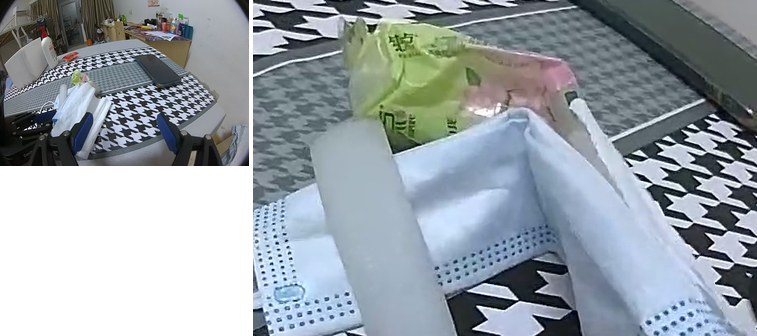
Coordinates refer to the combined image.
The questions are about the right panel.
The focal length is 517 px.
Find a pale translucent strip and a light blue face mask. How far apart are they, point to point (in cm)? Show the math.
Pale translucent strip: at (398, 276), depth ≈ 12.8 cm
Light blue face mask: at (490, 208), depth ≈ 14.5 cm
Gap in the image plane ≈ 3.0 cm
Depth gap = 14.5 − 12.8 = 1.7 cm
Straight-line distance = √(gap in the image plane² + depth gap²) = √(3.0² + 1.7²) = 3.4 cm
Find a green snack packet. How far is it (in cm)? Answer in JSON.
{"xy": [415, 74], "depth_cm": 15.0}
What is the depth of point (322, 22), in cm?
24.2
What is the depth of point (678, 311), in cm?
8.9
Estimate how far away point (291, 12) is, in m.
0.245
